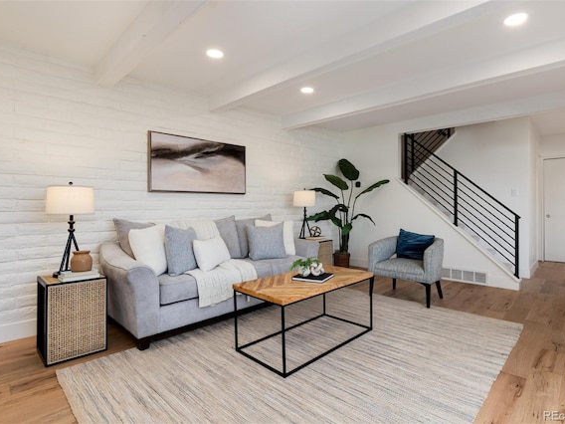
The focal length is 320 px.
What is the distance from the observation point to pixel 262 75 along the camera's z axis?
3159mm

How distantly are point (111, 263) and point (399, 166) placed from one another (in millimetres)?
4424

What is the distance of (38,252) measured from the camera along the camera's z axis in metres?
2.83

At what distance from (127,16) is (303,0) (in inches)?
49.5

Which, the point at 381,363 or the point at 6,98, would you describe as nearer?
the point at 381,363

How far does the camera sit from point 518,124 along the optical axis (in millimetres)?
4703

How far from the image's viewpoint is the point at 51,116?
289cm

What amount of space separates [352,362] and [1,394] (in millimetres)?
2214

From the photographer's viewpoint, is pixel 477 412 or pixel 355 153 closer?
pixel 477 412

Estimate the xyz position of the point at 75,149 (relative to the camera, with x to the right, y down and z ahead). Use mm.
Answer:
(-1937, -583, 3012)

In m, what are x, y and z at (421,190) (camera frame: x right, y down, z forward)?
(2.52, -0.39, 5.69)

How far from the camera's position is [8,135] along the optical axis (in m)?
2.69

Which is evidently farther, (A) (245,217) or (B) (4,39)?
(A) (245,217)

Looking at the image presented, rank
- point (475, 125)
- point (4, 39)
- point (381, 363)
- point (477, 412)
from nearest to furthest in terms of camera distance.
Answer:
point (477, 412) → point (381, 363) → point (4, 39) → point (475, 125)

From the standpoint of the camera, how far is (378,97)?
3709 mm

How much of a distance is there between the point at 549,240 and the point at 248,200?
228 inches

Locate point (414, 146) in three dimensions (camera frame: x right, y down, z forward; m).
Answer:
(2.51, -1.24, 5.95)

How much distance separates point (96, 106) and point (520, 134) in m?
5.63

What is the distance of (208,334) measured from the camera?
9.11 feet

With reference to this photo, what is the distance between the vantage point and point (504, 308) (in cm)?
335

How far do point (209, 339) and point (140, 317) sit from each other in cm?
59

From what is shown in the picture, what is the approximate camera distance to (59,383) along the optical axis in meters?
2.06

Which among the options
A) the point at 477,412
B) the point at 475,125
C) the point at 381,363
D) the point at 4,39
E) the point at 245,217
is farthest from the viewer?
the point at 475,125
